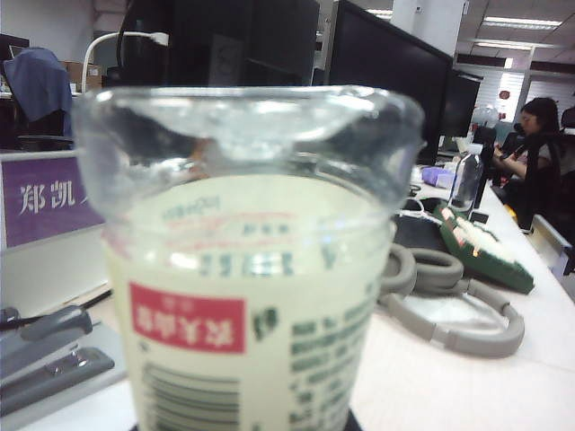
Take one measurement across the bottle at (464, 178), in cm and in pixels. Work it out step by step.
Actual size ≈ 5.7 cm
Endpoints: (456, 176), (479, 182)
Apparent size = √((479 - 456)² + (182 - 176)²) = 24 px
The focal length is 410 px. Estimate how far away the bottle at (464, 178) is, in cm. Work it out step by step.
Depth = focal length · actual size / apparent size = 410 · 5.7 / 24 = 97.4 cm
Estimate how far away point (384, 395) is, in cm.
37.1
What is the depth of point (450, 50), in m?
3.388
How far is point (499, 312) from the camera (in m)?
0.538
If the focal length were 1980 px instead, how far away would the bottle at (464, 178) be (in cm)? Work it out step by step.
Depth = focal length · actual size / apparent size = 1980 · 5.7 / 24 = 470.2 cm
